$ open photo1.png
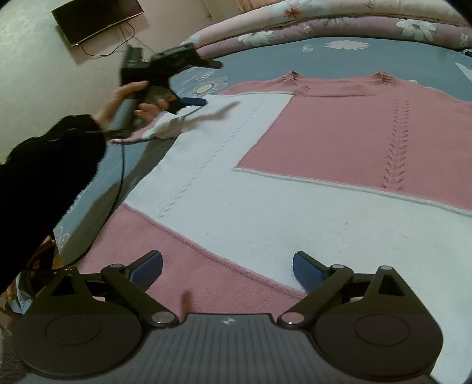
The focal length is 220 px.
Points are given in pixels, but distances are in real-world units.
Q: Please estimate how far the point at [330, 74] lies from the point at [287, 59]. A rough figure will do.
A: 233 mm
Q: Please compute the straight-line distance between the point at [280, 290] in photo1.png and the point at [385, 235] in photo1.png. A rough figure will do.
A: 89 mm
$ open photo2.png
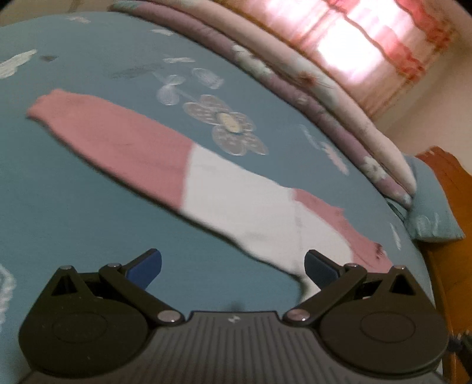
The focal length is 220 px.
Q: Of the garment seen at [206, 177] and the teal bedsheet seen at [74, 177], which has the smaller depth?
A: The teal bedsheet
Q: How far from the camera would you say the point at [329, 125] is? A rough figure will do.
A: 836 mm
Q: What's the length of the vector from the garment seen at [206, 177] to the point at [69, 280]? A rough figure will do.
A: 212 mm
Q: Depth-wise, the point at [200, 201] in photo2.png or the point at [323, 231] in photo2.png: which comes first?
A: The point at [200, 201] in photo2.png
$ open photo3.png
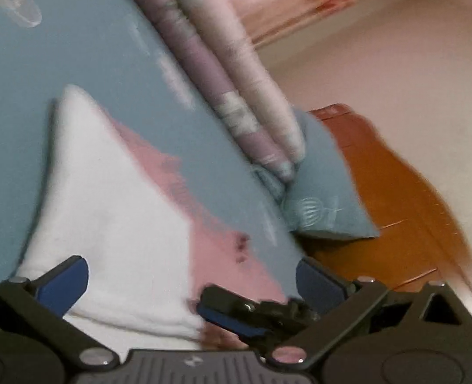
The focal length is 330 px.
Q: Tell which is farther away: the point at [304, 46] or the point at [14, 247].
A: The point at [304, 46]
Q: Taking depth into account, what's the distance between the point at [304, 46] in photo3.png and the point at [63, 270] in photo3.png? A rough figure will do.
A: 2752 mm
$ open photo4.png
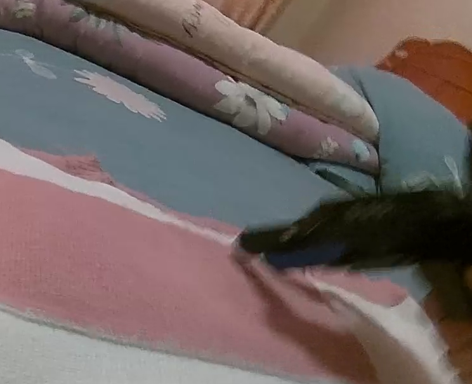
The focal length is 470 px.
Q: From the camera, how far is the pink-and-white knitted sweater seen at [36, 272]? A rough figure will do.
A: 188 mm
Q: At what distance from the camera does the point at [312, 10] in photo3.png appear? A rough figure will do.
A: 2249 mm
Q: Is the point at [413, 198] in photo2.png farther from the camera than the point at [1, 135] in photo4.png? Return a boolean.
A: True
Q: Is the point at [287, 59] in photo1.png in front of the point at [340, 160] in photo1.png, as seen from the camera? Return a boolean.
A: False
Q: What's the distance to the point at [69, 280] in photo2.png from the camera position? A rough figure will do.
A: 73 mm
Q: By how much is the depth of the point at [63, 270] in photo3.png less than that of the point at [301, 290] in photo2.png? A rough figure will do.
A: 141 mm
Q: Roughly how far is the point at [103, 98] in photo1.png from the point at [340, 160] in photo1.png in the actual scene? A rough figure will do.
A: 1781 mm
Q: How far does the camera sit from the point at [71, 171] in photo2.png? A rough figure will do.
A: 175 mm
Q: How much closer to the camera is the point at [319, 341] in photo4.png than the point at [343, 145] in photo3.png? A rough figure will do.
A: 1371 mm
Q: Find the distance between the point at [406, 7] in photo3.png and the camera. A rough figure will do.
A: 2249 mm
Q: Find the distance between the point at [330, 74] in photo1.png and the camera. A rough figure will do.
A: 358 mm
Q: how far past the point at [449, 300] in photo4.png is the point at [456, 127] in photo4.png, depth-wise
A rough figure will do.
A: 869 mm
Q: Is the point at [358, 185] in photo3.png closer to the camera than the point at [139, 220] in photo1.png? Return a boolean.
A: False
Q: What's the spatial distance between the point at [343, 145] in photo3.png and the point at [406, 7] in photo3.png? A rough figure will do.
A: 1733 mm
